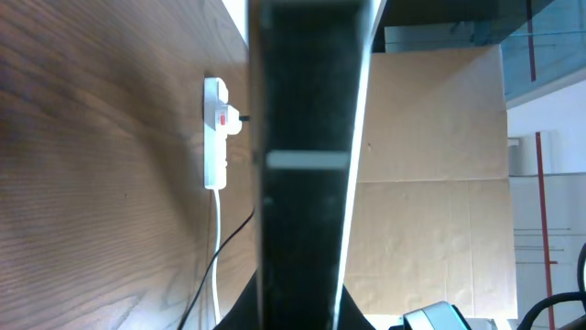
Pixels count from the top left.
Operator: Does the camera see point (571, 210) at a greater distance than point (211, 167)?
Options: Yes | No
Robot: Yes
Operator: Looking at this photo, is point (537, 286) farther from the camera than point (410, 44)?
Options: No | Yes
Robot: Yes
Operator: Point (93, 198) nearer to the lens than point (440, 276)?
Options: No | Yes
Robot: Yes
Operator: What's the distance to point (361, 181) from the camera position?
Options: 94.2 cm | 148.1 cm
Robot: 94.2 cm
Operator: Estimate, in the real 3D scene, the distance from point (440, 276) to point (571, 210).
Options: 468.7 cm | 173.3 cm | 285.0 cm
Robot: 285.0 cm
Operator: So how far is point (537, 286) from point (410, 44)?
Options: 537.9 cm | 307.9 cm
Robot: 307.9 cm
